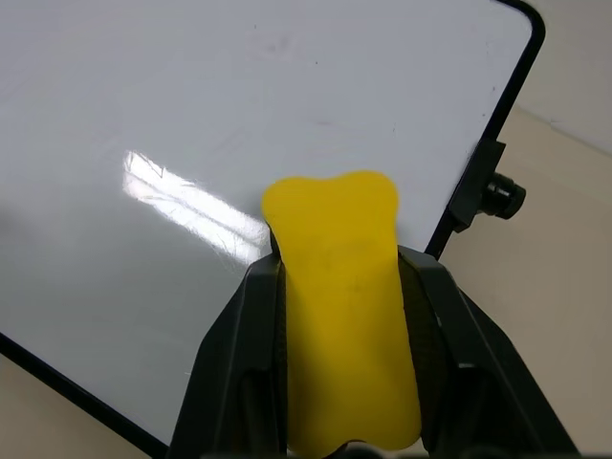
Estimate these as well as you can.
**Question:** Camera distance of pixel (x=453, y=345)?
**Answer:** ~2.5 inches.

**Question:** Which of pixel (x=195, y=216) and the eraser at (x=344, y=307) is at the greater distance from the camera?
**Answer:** Pixel (x=195, y=216).

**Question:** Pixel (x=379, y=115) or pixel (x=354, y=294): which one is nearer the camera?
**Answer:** Pixel (x=354, y=294).

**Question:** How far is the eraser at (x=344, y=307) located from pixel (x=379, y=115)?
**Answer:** ~2.6 inches.

